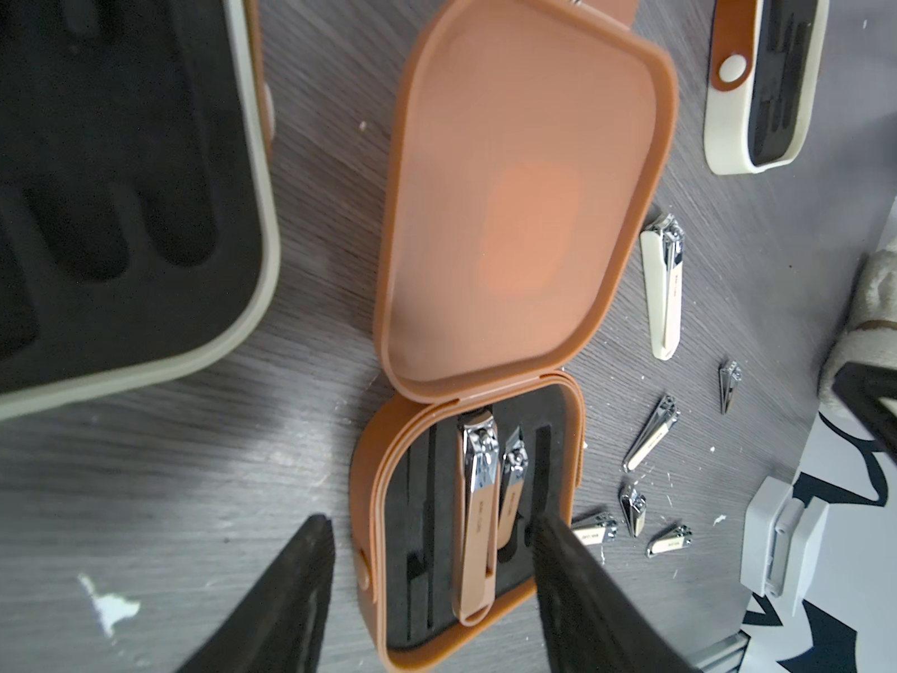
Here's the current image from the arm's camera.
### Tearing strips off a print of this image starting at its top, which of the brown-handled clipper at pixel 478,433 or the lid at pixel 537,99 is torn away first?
the lid

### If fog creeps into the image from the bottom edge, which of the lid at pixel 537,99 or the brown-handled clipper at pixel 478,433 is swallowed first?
the brown-handled clipper

